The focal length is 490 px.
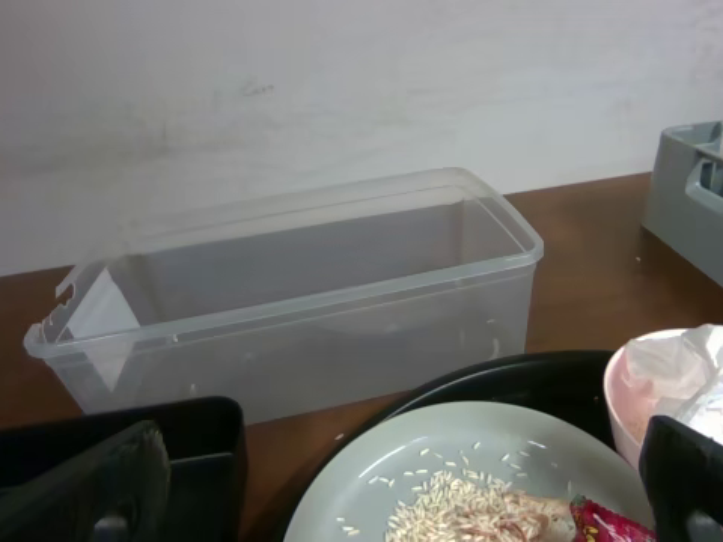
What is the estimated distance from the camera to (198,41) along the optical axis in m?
0.53

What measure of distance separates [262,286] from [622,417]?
331mm

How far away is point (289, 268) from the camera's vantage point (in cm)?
47.3

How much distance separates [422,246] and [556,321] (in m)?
0.15

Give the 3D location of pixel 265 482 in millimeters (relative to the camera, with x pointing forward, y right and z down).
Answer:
(301, -57, 128)

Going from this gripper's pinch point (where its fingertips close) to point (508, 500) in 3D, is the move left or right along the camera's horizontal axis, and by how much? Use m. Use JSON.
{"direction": "right", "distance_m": 0.069}

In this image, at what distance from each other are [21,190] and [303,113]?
32.7 cm

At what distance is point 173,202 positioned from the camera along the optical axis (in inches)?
23.96

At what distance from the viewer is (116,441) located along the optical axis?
0.09m

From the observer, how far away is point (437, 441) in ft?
0.95

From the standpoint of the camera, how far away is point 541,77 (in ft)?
1.88

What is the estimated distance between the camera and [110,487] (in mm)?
82

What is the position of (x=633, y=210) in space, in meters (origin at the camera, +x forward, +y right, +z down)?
(0.546, 0.319, -0.072)

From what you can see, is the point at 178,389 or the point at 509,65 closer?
the point at 178,389

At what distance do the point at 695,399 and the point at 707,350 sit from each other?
0.03 metres

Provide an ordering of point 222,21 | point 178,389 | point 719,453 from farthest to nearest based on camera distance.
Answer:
point 222,21, point 178,389, point 719,453

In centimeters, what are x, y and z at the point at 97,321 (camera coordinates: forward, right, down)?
(35.0, -17.9, 3.5)

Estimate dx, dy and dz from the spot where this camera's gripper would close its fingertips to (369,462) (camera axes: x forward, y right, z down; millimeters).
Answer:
(185, -3, 76)

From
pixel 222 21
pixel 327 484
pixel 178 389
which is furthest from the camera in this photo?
pixel 222 21

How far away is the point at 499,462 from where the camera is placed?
10.72 inches

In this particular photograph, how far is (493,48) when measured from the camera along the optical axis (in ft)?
1.82

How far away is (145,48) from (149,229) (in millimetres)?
217

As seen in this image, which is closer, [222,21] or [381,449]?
[381,449]

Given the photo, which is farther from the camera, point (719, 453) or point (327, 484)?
point (327, 484)

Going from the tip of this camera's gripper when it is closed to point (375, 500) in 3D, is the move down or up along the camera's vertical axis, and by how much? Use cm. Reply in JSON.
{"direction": "down", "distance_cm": 8.8}

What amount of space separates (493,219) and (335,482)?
0.23m

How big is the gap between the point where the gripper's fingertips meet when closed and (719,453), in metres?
0.05
